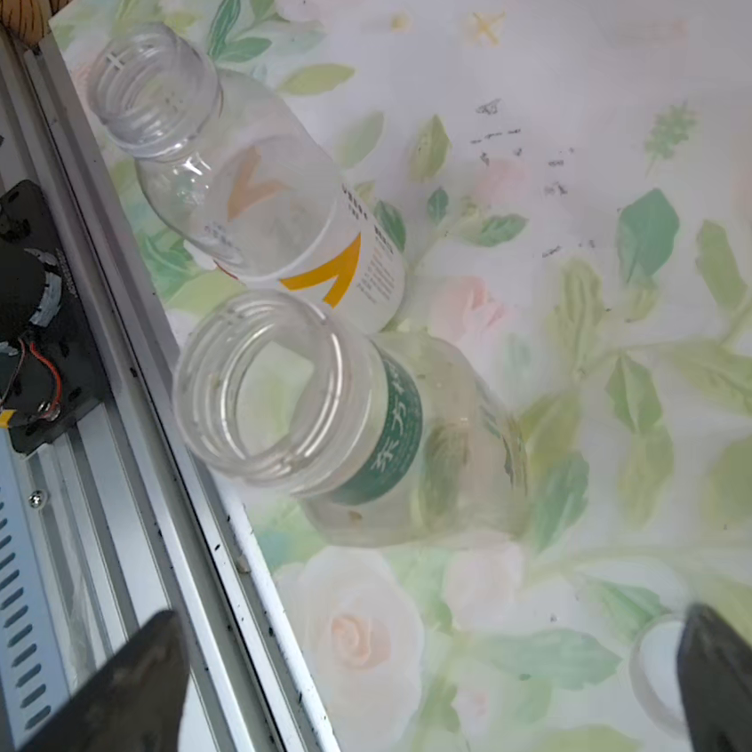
[request] open gripper how much for the bottle at column 242, row 181?
(1) 2.3 inches (2) 1.0 inches (3) 1.5 inches (4) 3.6 inches
[reply] (1) 2.3 inches
[request] Guess how far the bottle at column 242, row 181 is from the lens.
(1) 8.6 inches (2) 15.0 inches (3) 4.9 inches
[reply] (1) 8.6 inches
[request] Need to know how long the bottle at column 242, row 181 is before moving on.
(1) 11.5 inches (2) 6.8 inches
[reply] (2) 6.8 inches
